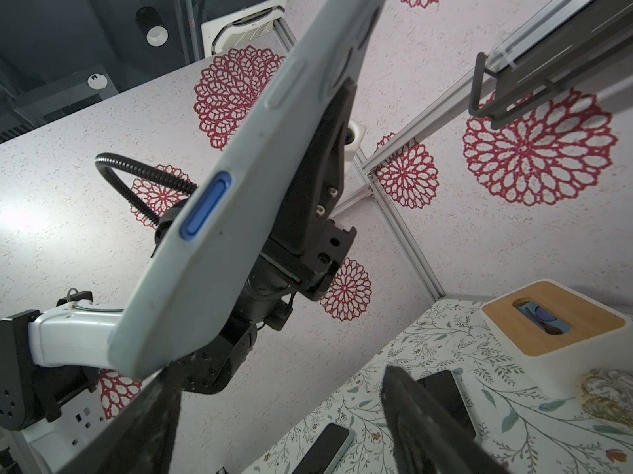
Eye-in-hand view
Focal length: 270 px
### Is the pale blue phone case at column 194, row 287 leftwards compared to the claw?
yes

